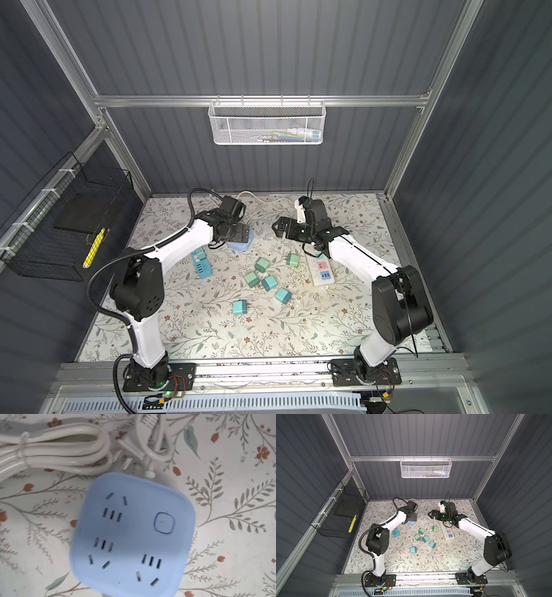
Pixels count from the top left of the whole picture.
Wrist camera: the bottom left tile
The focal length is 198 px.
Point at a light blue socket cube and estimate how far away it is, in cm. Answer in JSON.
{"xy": [133, 537], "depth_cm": 16.9}
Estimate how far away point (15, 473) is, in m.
0.20
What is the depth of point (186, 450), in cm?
20.1
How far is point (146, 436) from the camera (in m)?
0.19
